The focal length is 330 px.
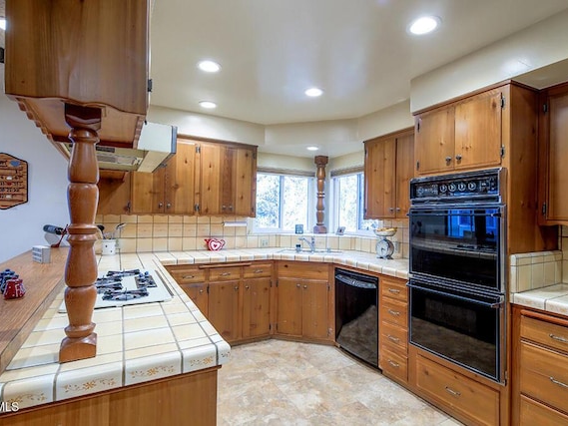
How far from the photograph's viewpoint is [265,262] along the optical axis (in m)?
3.55

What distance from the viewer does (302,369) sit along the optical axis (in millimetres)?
2898

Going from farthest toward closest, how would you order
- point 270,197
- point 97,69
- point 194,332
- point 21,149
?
point 270,197
point 21,149
point 194,332
point 97,69

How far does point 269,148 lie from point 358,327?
234 centimetres

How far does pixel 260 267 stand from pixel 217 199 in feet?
2.95

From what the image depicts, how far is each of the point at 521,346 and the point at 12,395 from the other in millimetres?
2345

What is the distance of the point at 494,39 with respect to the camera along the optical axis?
78.1 inches

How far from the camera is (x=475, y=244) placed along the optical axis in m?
2.08

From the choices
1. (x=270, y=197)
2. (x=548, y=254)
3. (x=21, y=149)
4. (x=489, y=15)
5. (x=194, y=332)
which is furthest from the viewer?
(x=270, y=197)

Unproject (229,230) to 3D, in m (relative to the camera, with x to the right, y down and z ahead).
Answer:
(-0.66, 0.22, 4.00)

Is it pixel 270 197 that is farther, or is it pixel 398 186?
pixel 270 197

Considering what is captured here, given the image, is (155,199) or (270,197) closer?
(155,199)

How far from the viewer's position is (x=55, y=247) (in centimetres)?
270

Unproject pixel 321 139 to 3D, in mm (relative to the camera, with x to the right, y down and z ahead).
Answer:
(439, -851, 3779)

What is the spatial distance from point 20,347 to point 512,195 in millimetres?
2435

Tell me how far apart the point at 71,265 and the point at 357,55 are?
2115 mm

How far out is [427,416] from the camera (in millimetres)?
2219

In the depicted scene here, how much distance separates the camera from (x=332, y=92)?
2.93 metres

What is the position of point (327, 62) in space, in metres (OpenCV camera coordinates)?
(0.32, -1.09, 2.36)

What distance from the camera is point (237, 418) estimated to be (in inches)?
87.0

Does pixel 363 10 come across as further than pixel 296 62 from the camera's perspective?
No

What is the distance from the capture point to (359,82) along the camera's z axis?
269cm

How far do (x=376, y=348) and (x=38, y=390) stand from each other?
2598 millimetres
